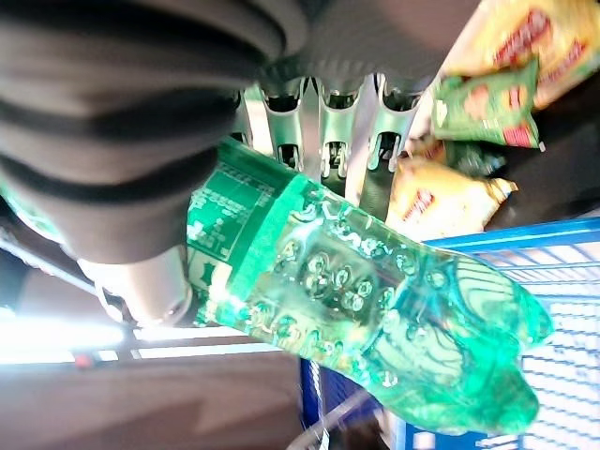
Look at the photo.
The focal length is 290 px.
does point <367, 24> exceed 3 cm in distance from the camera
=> yes
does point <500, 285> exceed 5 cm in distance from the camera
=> yes
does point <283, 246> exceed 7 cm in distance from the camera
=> yes
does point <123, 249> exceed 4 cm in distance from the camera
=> yes
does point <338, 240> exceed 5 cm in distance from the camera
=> yes
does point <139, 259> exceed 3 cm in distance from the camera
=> yes
